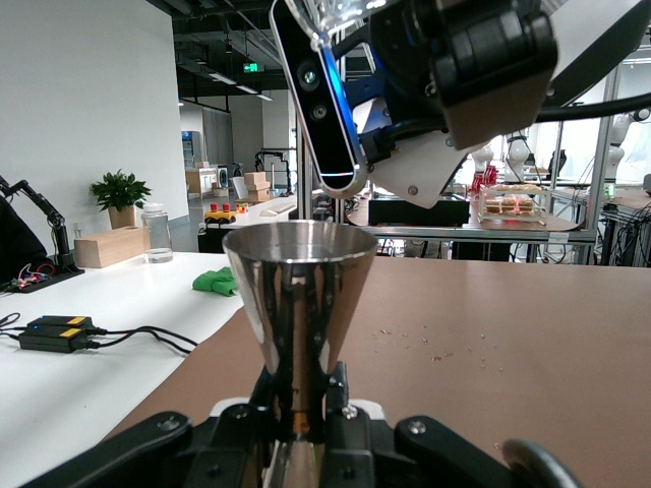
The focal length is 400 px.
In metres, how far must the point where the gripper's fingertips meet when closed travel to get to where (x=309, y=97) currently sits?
0.151

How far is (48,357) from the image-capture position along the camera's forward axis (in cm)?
69.3

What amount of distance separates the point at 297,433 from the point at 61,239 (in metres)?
1.309

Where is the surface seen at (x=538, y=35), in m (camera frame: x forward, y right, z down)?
(0.130, 0.070, -0.071)

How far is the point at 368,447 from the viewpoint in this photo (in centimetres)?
10.6

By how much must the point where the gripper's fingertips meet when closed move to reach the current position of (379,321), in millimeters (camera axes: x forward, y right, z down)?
(653, 117, 90)

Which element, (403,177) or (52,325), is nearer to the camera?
(403,177)

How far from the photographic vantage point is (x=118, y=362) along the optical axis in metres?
0.677

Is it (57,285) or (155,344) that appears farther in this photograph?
(57,285)

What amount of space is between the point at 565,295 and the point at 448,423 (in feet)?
2.071

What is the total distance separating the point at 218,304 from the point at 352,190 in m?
0.789

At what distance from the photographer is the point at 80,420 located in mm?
528

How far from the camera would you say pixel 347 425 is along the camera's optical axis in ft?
0.380

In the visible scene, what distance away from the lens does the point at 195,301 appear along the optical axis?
96.7 cm

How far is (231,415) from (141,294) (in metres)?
1.003

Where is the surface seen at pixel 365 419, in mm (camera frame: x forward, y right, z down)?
(119, 11, 52)

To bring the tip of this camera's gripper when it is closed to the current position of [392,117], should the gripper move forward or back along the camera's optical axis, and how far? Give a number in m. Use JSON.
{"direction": "forward", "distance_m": 0.057}

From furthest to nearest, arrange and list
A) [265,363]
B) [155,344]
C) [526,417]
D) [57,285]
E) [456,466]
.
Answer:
[57,285] → [155,344] → [526,417] → [265,363] → [456,466]

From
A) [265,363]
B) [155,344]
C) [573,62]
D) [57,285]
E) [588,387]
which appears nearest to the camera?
[265,363]

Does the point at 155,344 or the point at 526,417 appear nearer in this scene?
the point at 526,417

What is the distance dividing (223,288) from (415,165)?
0.856m

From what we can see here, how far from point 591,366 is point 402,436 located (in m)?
0.689

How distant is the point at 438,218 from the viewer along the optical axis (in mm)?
1891

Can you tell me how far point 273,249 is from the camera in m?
0.134

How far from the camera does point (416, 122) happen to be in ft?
0.683

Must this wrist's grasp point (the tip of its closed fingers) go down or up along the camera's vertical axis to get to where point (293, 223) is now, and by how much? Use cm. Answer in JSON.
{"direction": "up", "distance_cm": 7.1}

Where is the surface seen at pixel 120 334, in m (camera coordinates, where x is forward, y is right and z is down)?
(0.778, -0.413, 0.172)
